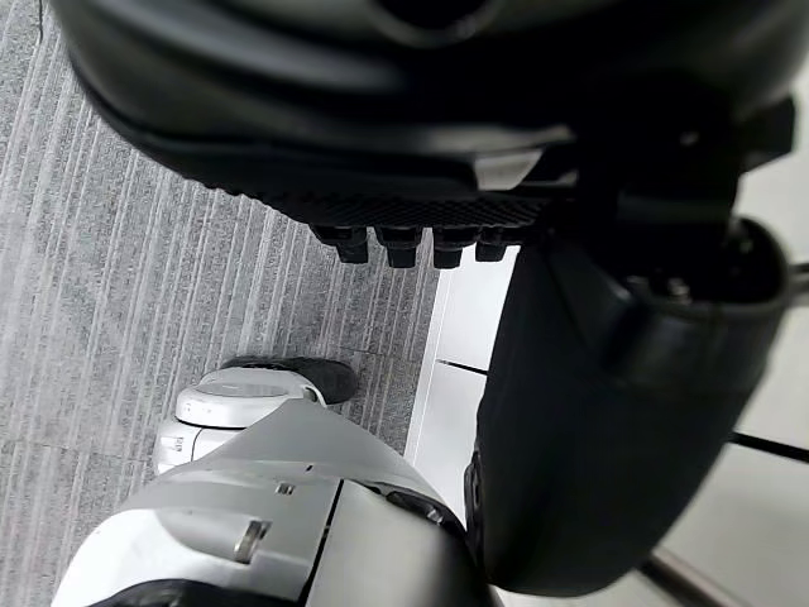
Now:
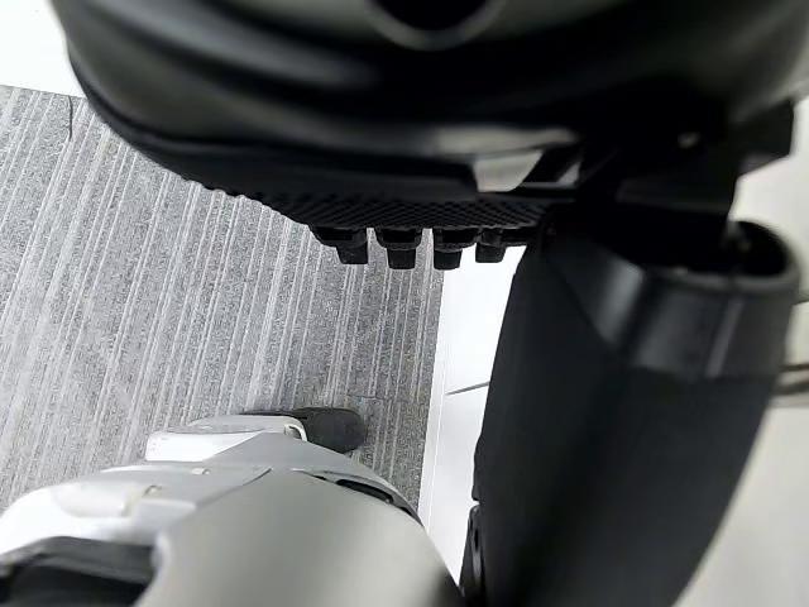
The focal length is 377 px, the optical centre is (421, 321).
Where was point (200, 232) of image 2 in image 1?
hidden
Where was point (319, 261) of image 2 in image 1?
hidden
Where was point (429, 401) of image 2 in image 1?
[421, 359]
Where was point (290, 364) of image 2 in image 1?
[282, 313]
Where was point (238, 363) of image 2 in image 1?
[230, 307]
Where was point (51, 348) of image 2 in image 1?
[37, 279]
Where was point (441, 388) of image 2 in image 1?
[435, 349]
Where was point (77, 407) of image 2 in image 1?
[69, 341]
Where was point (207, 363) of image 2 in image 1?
[198, 305]
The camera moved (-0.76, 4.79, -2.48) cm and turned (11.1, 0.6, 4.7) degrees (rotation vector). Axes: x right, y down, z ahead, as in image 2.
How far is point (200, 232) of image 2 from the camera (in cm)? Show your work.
In image 1: hidden, so can't triangulate
Estimated depth ≈ 61.1 cm
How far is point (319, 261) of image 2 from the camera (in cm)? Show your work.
In image 1: hidden, so can't triangulate
Estimated depth ≈ 63.3 cm
